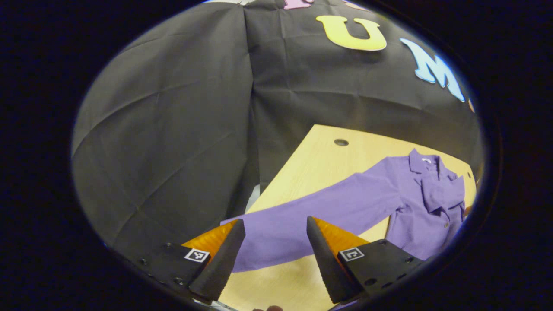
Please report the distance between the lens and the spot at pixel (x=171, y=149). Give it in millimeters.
490 millimeters, roughly.
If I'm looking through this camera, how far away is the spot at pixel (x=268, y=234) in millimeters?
I'd estimate 227 millimeters.
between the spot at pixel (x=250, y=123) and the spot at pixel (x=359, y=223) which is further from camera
The spot at pixel (x=250, y=123) sits farther back.
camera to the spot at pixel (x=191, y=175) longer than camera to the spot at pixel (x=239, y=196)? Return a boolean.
False
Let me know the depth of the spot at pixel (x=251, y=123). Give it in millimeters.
That's 940 millimeters.
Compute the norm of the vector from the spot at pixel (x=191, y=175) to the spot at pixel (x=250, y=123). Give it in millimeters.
Around 562 millimeters.
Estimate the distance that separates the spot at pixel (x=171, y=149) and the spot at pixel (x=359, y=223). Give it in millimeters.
That's roughly 722 millimeters.
